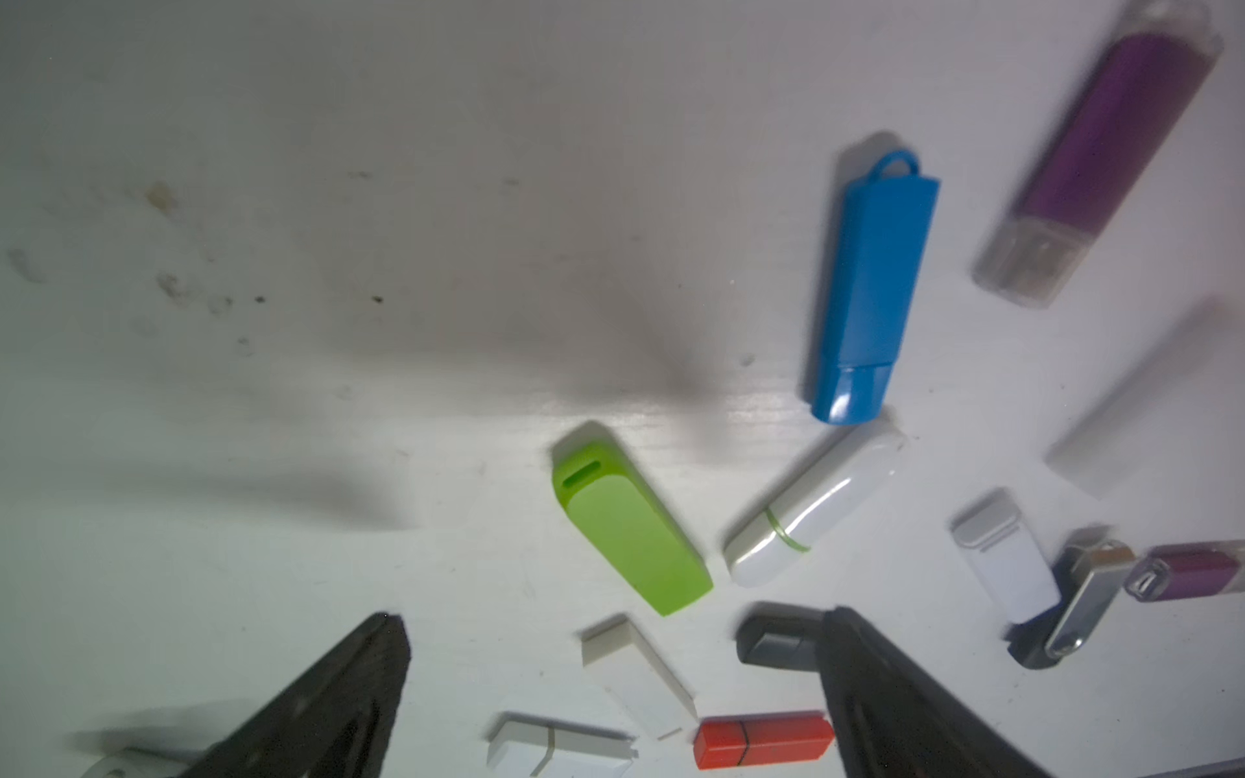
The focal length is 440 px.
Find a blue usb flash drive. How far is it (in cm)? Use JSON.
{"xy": [888, 206], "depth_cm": 8.2}
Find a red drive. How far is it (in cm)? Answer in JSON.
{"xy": [793, 738], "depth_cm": 17.4}
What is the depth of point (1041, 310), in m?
0.105
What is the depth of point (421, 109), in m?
0.073
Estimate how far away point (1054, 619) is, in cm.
15.5
